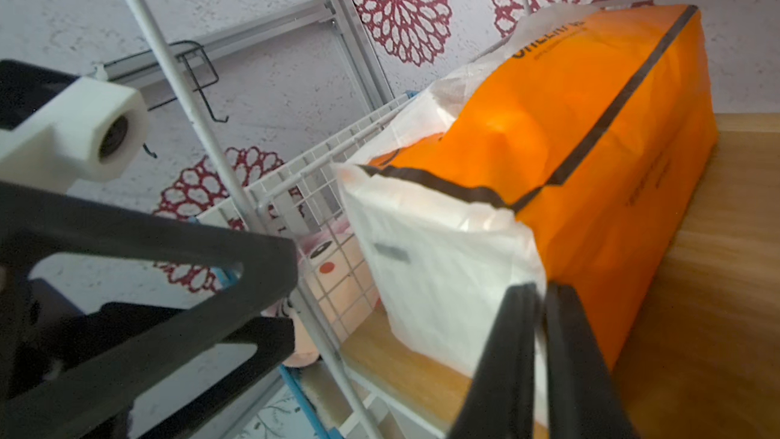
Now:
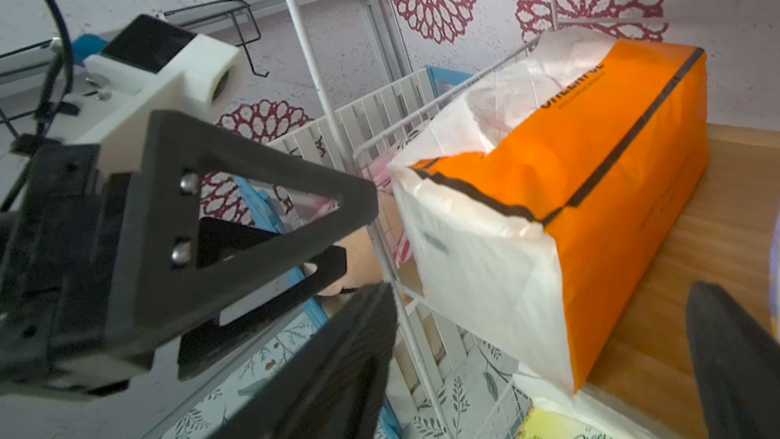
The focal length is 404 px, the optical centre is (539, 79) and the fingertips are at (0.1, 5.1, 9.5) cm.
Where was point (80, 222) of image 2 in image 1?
out of view
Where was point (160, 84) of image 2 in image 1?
[16, 142]
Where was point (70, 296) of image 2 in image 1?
out of view
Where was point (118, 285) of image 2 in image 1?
out of view
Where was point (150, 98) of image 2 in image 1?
out of view
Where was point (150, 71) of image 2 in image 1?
[4, 129]
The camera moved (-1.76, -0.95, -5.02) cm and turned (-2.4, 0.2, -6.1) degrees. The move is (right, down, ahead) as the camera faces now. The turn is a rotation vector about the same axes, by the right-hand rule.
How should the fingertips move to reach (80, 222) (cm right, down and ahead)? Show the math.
Same point in image 1: out of view, so can't triangulate
Depth by eye ≈ 13.1 cm
Right of the camera ≈ -14.9 cm
Down from the camera ≈ 4.3 cm
From the fingertips = (right, down, depth) - fingertips = (-14.9, 4.3, 13.1) - (0.1, 5.1, 9.5) = (-15.0, -0.8, 3.6) cm
Would the fingertips close on that exact spot? no
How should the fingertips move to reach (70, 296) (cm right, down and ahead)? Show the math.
Same point in image 1: out of view, so can't triangulate
Depth by eye ≈ 12.3 cm
Right of the camera ≈ -14.3 cm
Down from the camera ≈ 6.2 cm
From the fingertips = (right, down, depth) - fingertips = (-14.3, 6.2, 12.3) - (0.1, 5.1, 9.5) = (-14.4, 1.1, 2.8) cm
Would the fingertips close on that exact spot? no
